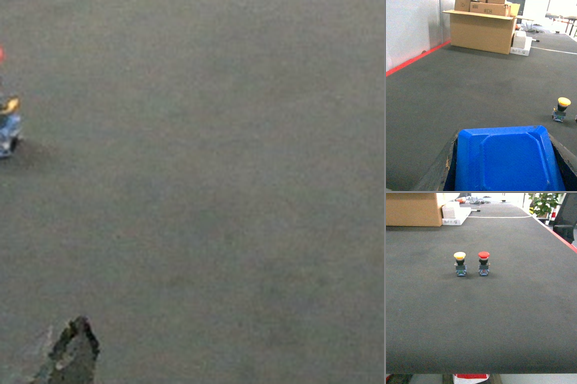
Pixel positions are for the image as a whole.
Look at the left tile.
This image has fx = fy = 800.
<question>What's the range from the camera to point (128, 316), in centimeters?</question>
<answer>44.9 cm.</answer>
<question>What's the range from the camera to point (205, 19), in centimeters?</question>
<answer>85.9 cm.</answer>
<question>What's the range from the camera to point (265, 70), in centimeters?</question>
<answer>73.3 cm.</answer>
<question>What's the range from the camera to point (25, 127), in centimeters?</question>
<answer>65.7 cm.</answer>
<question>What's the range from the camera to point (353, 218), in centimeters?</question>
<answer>51.2 cm.</answer>
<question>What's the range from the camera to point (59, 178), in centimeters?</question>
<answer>58.4 cm.</answer>
